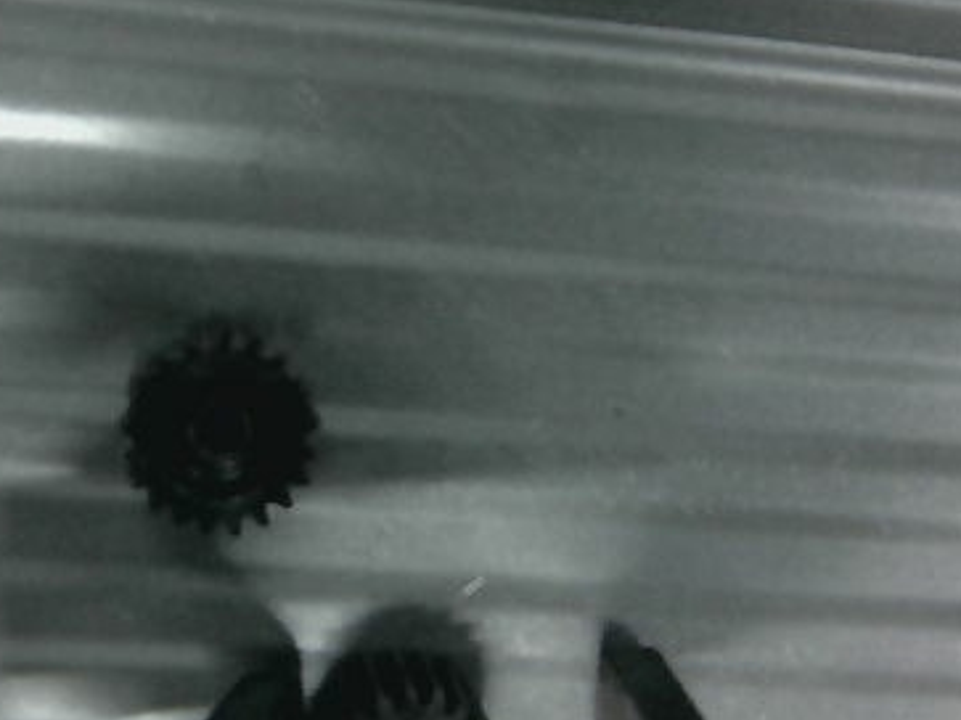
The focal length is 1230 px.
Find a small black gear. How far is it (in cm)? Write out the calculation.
Location: (221, 424)
Opposite edges: (151, 357), (280, 505)
Apparent size = √((280 − 151)² + (505 − 357)²) = 196 px
Actual size ≈ 2.1 cm
Distance from the camera = focal length × actual size ÷ apparent size = 1230 × 2.1 ÷ 196 = 13.2 cm
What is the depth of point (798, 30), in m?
0.14
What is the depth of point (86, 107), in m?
0.14
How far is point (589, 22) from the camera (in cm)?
14.2
